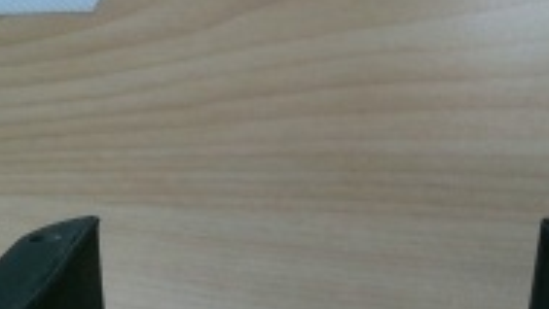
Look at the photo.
<question>How far apart are pixel (80, 150) and pixel (427, 190) in real space, point to point? In inches, please.</question>
<answer>3.7 inches</answer>
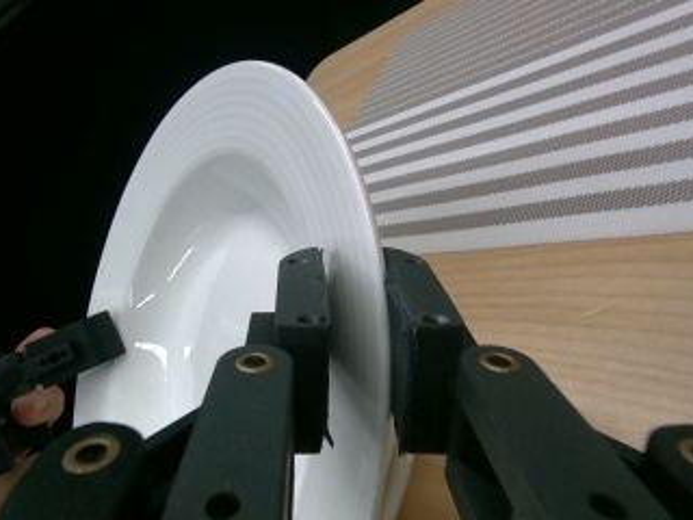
<question>How far apart are pixel (473, 230) and pixel (570, 453) in real space, point to point? In inches, please.</question>
<answer>8.1 inches</answer>
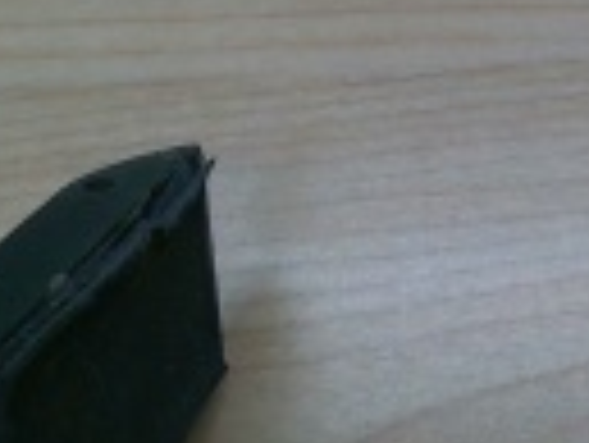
<question>How far apart are pixel (166, 321) and pixel (312, 66) in real space, point to point? In inches, please.</question>
<answer>1.8 inches</answer>
